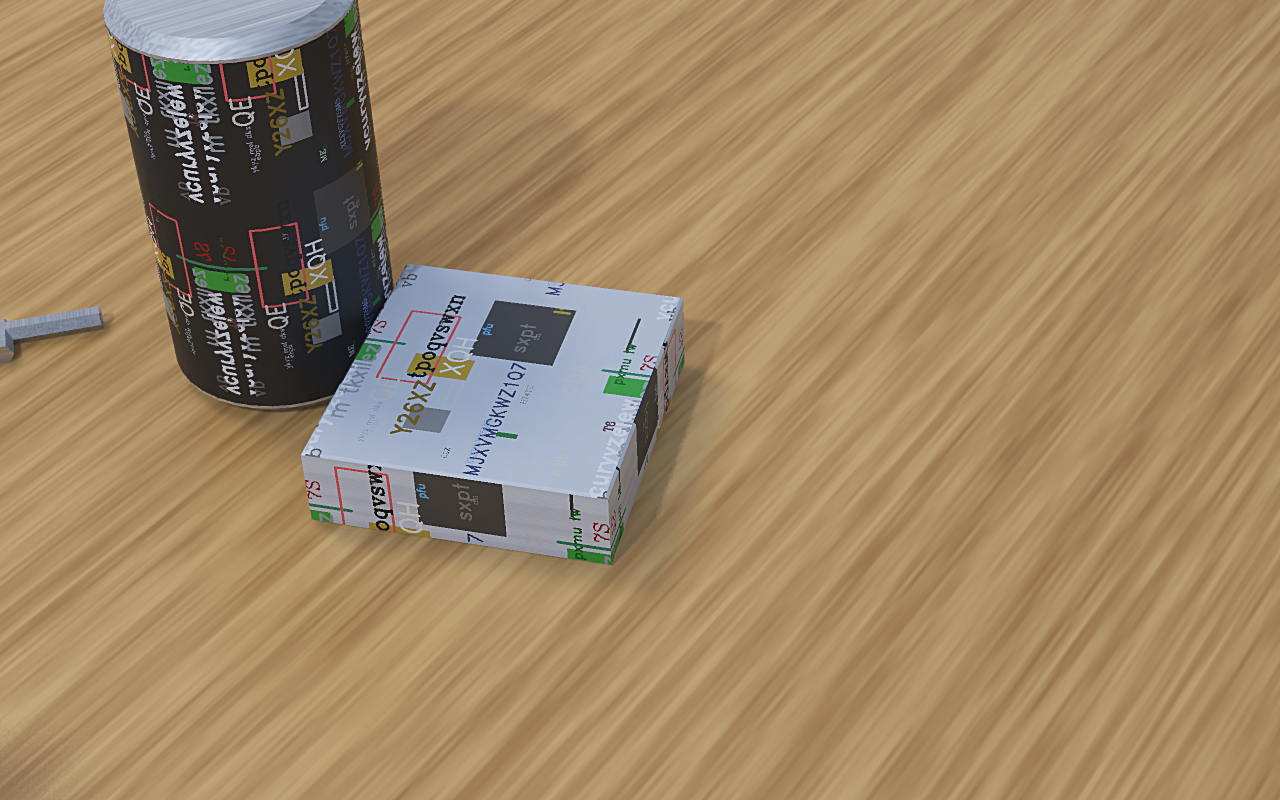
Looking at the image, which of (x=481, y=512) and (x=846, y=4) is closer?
(x=481, y=512)

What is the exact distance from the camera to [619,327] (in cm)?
58.7

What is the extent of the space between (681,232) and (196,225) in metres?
0.170

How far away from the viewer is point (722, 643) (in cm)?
52.6

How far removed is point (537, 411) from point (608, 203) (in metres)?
0.138

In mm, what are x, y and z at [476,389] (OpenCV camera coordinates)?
(-45, -3, 567)

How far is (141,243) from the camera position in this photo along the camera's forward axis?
0.668 m

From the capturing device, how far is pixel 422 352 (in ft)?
1.905

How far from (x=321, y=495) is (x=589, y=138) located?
20.3 cm

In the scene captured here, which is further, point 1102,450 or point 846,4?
point 846,4

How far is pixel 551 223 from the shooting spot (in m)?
0.671

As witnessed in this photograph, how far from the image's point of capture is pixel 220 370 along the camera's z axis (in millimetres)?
591

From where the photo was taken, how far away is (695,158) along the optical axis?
27.50 inches

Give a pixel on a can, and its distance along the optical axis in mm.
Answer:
[256, 188], 548 mm

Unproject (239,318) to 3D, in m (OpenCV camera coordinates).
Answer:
(-0.111, -0.023, 0.576)

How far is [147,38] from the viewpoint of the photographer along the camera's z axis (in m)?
0.528

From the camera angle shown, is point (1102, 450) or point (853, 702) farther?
point (1102, 450)

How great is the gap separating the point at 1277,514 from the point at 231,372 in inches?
11.45
